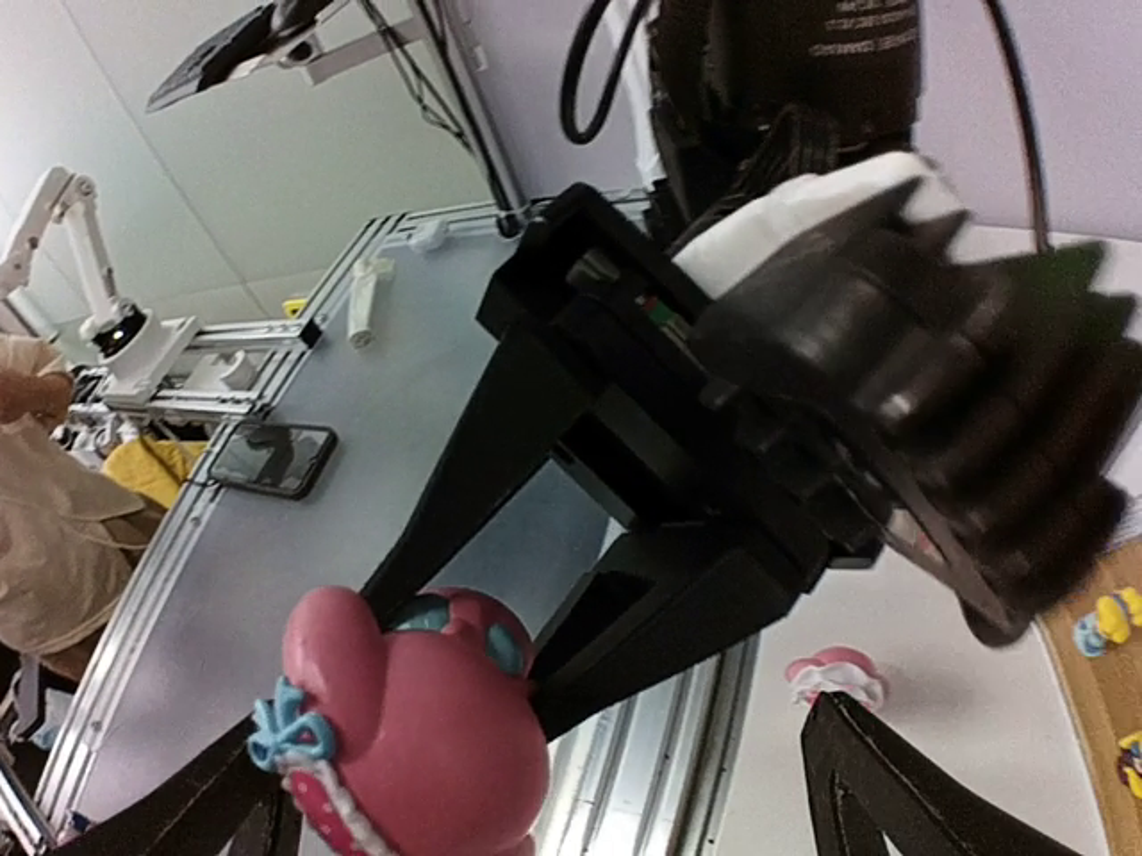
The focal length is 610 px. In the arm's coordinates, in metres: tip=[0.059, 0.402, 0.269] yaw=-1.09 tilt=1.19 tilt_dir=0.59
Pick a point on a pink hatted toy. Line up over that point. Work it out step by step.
Pink hatted toy: at (402, 739)
Going straight down, the gripper lands at: (554, 742)
Offset right in the image ≈ -0.014 m
Offset up in the image ≈ -0.005 m
Image right, in the arm's axes = (cos(yaw), sin(yaw)) = (cos(-1.09), sin(-1.09)) = (0.462, -0.887)
Image up, in the arm's axes = (-sin(yaw), cos(yaw)) = (0.887, 0.462)
Move = offset right × image right + offset up × image up = -0.014 × (0.462, -0.887) + (-0.005) × (0.887, 0.462) = (-0.011, 0.010) m
Goal = tip + move = (0.059, 0.402) + (-0.011, 0.010) = (0.048, 0.412) m
Length of the move = √((-0.011)² + 0.010²) = 0.015 m
Lined up before the move (within 0.02 m)? 0.015 < 0.02, so yes
